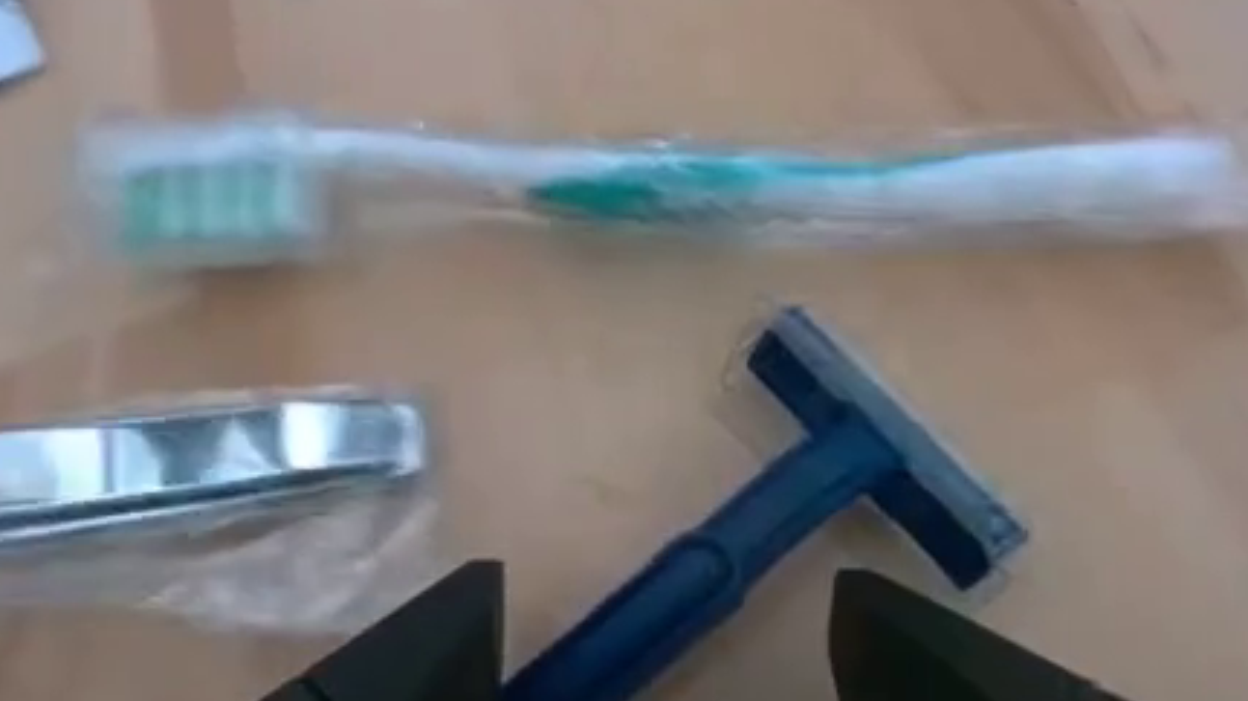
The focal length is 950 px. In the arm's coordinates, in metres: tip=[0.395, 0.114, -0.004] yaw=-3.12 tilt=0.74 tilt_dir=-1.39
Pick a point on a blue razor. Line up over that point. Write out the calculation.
Blue razor: at (803, 502)
Where the gripper would land: (687, 598)
Error right in the image ≈ 0.013 m
Error up in the image ≈ 0.011 m
Image right, in the arm's axes = (cos(yaw), sin(yaw)) = (cos(-3.12), sin(-3.12)) = (-1.000, -0.022)
Image up, in the arm's axes = (-sin(yaw), cos(yaw)) = (0.022, -1.000)
Move = error right × image right + error up × image up = 0.013 × (-1.000, -0.022) + 0.011 × (0.022, -1.000) = (-0.013, -0.011) m
New position = tip + move = (0.395, 0.114) + (-0.013, -0.011) = (0.382, 0.103) m
Length of the move = √((-0.013)² + (-0.011)²) = 0.017 m
Lined up before the move (within 0.02 m)? 0.017 < 0.02, so yes
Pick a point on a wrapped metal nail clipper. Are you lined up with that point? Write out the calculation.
Wrapped metal nail clipper: at (143, 464)
Where the gripper would land: (687, 598)
Error right in the image ≈ -0.072 m
Error up in the image ≈ 0.020 m
Image right, in the arm's axes = (cos(yaw), sin(yaw)) = (cos(-3.12), sin(-3.12)) = (-1.000, -0.022)
Image up, in the arm's axes = (-sin(yaw), cos(yaw)) = (0.022, -1.000)
Move = error right × image right + error up × image up = -0.072 × (-1.000, -0.022) + 0.020 × (0.022, -1.000) = (0.072, -0.018) m
New position = tip + move = (0.395, 0.114) + (0.072, -0.018) = (0.467, 0.096) m
Length of the move = √(0.072² + (-0.018)²) = 0.074 m
Lined up (within 0.02 m)? 0.074 ≥ 0.02, so no
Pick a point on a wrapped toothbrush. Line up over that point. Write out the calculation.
Wrapped toothbrush: at (664, 175)
Where the gripper would land: (687, 598)
Error right in the image ≈ -0.002 m
Error up in the image ≈ 0.059 m
Image right, in the arm's axes = (cos(yaw), sin(yaw)) = (cos(-3.12), sin(-3.12)) = (-1.000, -0.022)
Image up, in the arm's axes = (-sin(yaw), cos(yaw)) = (0.022, -1.000)
Move = error right × image right + error up × image up = -0.002 × (-1.000, -0.022) + 0.059 × (0.022, -1.000) = (0.003, -0.059) m
New position = tip + move = (0.395, 0.114) + (0.003, -0.059) = (0.398, 0.055) m
Length of the move = √(0.003² + (-0.059)²) = 0.059 m
Lined up before the move (within 0.02 m)? 0.059 ≥ 0.02, so no
